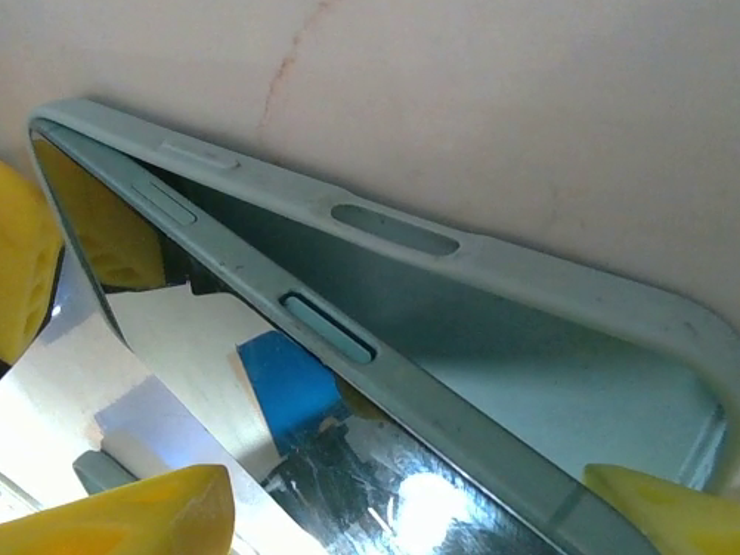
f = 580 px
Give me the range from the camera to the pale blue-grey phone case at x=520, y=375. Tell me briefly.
About 8.9 cm from the camera.
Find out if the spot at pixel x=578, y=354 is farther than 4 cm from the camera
Yes
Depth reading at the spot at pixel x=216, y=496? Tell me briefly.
8.9 cm.
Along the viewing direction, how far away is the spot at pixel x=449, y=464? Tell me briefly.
Roughly 6.5 cm.
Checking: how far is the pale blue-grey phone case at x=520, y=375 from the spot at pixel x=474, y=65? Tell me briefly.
Straight line: 4.6 cm.
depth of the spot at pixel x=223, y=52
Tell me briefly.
10.0 cm from the camera.
